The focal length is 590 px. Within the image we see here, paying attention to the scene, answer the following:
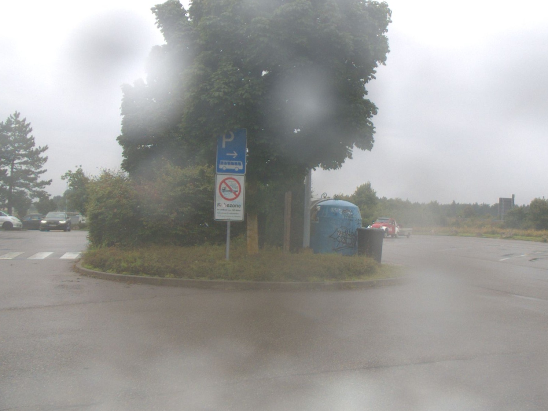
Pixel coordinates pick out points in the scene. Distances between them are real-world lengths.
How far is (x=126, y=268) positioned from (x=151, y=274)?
62cm

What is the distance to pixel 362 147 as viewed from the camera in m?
12.3

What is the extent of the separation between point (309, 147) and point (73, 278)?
17.5 feet

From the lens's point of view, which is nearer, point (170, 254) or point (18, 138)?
point (170, 254)

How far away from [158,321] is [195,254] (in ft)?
17.8

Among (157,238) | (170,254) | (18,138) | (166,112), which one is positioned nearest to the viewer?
(170,254)

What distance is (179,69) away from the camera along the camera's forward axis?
1276 centimetres

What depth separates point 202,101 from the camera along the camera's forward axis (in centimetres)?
1159

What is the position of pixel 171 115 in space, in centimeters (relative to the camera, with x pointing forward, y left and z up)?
(2173, 375, 313)

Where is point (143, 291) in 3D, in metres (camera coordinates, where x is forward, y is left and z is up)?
(10.26, 2.24, -1.41)

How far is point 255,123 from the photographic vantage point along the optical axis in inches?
456

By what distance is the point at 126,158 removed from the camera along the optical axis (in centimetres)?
2279

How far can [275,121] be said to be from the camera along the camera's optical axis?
11.7 m

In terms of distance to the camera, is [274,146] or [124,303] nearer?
[124,303]

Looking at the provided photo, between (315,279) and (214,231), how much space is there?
20.9 feet

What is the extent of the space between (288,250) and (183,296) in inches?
184

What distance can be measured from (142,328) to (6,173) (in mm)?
65323

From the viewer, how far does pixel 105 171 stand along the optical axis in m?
21.2

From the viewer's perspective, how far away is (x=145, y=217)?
1597cm

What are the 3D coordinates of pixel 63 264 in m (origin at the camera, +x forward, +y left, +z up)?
(14.37, 5.05, -1.36)

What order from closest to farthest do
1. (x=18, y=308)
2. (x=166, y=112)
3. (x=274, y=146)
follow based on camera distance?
(x=18, y=308)
(x=274, y=146)
(x=166, y=112)

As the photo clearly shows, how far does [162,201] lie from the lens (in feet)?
52.3

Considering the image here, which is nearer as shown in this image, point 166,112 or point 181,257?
point 181,257
